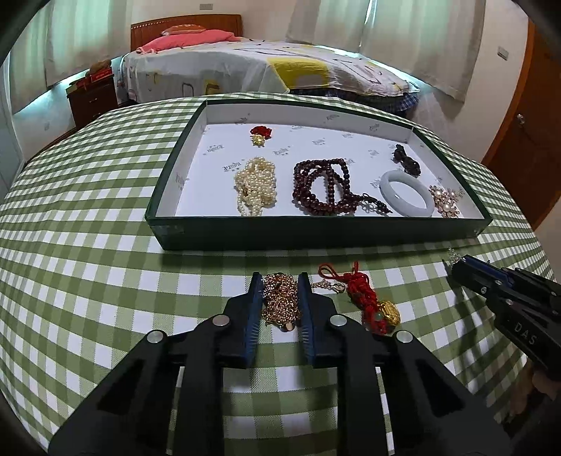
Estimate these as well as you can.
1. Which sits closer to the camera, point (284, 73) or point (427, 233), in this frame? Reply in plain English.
Of the two, point (284, 73) and point (427, 233), the one nearest the camera is point (427, 233).
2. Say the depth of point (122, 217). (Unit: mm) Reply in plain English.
From the viewpoint of this photo, point (122, 217) is 149 mm away.
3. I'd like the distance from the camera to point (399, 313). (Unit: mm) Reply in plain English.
The scene depth at point (399, 313) is 119 mm.
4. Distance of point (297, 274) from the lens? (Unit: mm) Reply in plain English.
In this image, the depth of point (297, 274) is roughly 138 mm.
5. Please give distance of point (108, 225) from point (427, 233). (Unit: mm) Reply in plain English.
From point (108, 225) to point (427, 233) it is 274 mm.
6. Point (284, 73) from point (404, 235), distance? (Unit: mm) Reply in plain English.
Measured in 3D, the distance from point (284, 73) to point (404, 235) is 471 mm.
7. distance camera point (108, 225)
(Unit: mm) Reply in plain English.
The distance between the lens and point (108, 225) is 142 mm.
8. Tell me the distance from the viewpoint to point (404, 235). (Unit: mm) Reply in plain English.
Point (404, 235) is at a depth of 152 mm.
